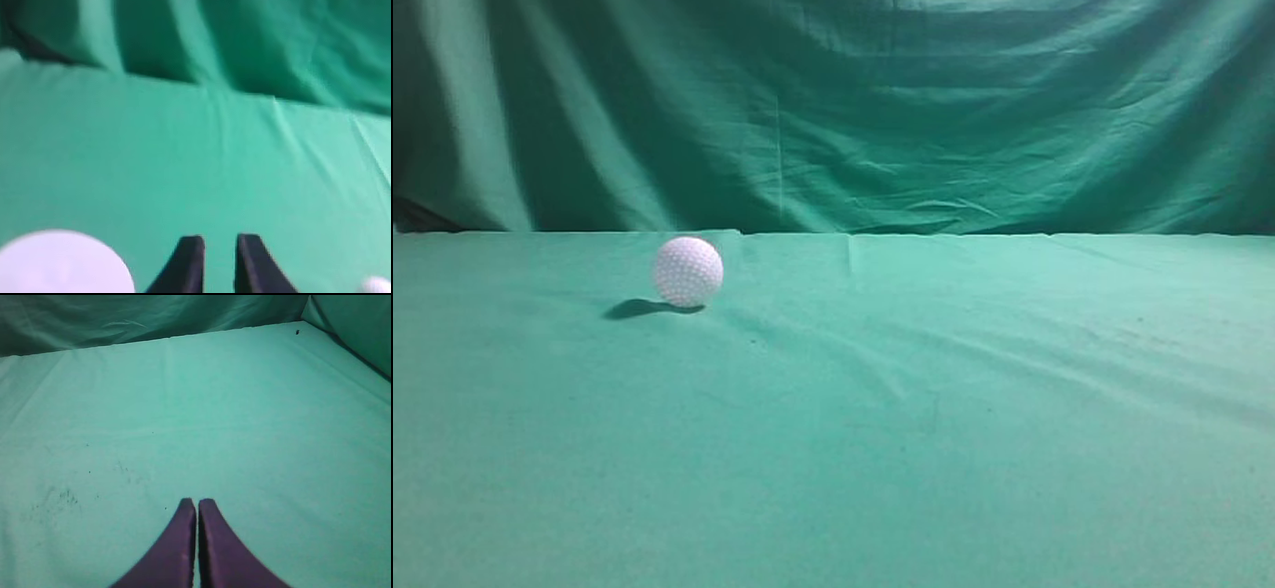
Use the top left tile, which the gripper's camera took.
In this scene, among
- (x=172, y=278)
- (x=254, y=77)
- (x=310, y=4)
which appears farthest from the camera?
(x=254, y=77)

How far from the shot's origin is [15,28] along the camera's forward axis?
0.657 m

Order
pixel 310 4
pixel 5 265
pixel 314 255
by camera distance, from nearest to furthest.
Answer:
pixel 5 265 → pixel 314 255 → pixel 310 4

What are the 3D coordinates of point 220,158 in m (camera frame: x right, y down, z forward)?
(0.031, 0.015, 0.560)

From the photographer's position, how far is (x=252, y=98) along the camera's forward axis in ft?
2.319

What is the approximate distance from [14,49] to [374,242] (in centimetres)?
53.6

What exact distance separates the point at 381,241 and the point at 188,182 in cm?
21.9

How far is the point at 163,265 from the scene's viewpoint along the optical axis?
1.336 ft

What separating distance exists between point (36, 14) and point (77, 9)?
5.9 centimetres

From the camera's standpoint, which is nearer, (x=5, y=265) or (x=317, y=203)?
(x=5, y=265)

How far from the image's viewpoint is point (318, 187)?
54.8cm

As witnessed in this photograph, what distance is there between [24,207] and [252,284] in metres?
0.383

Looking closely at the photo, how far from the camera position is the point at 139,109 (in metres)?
0.617

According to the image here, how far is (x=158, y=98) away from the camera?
65.0 centimetres

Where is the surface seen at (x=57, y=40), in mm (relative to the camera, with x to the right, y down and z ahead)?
(-193, -149, 656)

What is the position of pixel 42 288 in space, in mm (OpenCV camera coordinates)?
(-117, 109, 358)

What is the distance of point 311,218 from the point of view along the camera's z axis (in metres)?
0.499

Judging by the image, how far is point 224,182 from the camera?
0.522m

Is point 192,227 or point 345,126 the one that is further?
point 345,126

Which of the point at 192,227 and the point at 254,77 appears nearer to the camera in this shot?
the point at 192,227

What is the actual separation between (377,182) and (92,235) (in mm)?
368

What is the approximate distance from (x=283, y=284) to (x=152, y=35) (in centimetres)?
62.9

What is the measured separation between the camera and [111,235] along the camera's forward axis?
1.394 feet
